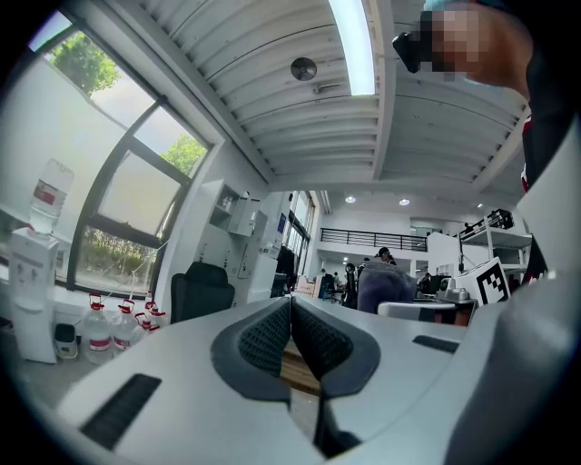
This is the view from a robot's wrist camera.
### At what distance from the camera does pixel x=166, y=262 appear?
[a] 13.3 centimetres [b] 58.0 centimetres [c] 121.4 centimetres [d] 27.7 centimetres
[c]

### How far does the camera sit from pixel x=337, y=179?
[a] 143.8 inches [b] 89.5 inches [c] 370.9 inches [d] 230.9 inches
[b]

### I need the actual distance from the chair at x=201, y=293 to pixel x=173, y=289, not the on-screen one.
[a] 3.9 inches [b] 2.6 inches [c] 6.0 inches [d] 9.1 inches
[d]

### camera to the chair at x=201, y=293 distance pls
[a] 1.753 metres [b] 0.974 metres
[b]

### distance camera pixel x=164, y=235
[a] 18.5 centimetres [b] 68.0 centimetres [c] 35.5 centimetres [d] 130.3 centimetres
[d]

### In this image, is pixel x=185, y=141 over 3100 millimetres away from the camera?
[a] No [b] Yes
[a]

